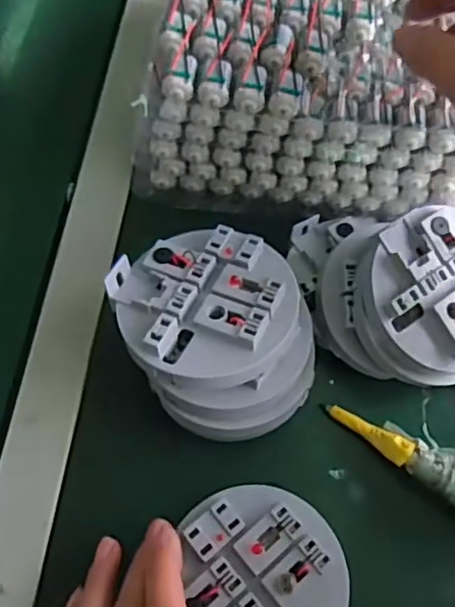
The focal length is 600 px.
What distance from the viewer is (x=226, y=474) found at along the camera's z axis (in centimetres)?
44.1

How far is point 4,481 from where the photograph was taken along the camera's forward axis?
0.371 m

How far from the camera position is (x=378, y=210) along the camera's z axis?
1.494 feet

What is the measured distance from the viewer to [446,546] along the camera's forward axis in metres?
0.364

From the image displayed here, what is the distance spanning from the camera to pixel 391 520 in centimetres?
37.6

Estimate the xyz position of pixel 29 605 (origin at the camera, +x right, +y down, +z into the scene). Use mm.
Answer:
(-109, 168, 340)

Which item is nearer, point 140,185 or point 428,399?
point 428,399

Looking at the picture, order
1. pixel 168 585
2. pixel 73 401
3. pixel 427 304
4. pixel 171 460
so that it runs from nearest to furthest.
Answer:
pixel 168 585, pixel 427 304, pixel 73 401, pixel 171 460

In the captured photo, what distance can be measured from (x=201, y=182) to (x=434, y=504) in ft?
0.916

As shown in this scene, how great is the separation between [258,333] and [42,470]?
160 millimetres

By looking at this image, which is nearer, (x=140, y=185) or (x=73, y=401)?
(x=73, y=401)

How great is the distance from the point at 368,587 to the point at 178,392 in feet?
0.568

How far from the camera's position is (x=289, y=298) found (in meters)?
0.346

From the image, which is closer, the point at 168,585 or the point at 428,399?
the point at 168,585

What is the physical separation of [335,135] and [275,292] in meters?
0.124

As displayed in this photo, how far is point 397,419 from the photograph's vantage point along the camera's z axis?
0.392 m

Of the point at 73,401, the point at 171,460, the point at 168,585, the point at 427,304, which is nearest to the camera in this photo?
the point at 168,585

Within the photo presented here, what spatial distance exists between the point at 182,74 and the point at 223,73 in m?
0.025

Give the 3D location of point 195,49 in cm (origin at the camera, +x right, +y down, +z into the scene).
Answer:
(-1.9, -16.2, 39.1)

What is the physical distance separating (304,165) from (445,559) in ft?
0.893

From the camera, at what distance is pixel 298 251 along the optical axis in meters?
0.429

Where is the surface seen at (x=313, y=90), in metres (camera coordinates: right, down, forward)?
(0.057, -0.139, 0.393)

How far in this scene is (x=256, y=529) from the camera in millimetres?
341
